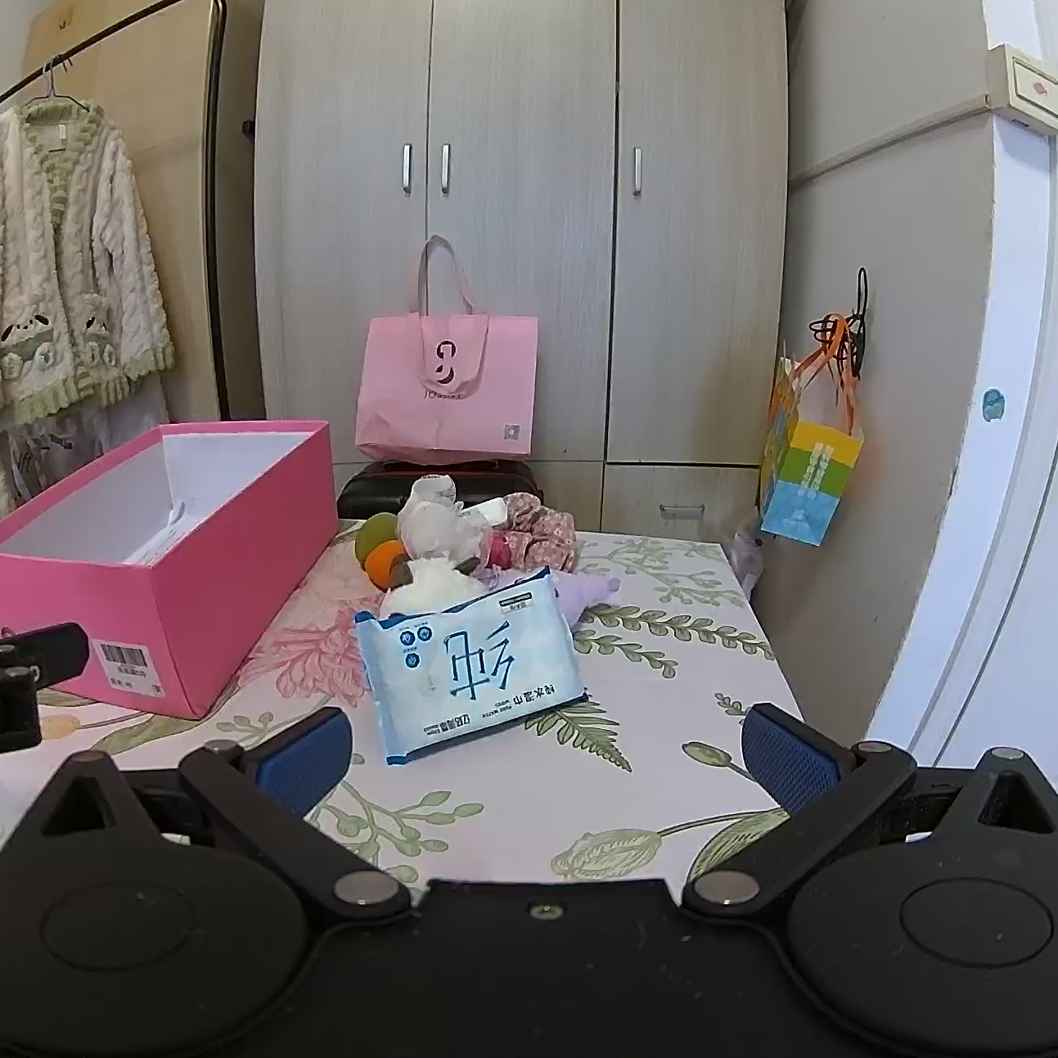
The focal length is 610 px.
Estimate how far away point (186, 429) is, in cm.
53.2
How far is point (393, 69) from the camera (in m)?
0.83
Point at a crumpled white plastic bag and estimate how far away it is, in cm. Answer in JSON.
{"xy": [442, 514], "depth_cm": 41.5}
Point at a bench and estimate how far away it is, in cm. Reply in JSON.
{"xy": [666, 731], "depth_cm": 35.3}
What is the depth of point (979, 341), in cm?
51.2
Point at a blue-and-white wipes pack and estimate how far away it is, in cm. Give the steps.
Position in the image: (473, 677)
Endpoints: (455, 605), (487, 731)
Apparent size = sqrt((487 - 455)^2 + (731 - 605)^2) = 130 px
Actual size ≈ 7.3 cm
Depth = focal length * actual size / apparent size = 610 * 7.3 / 130 = 34.3 cm
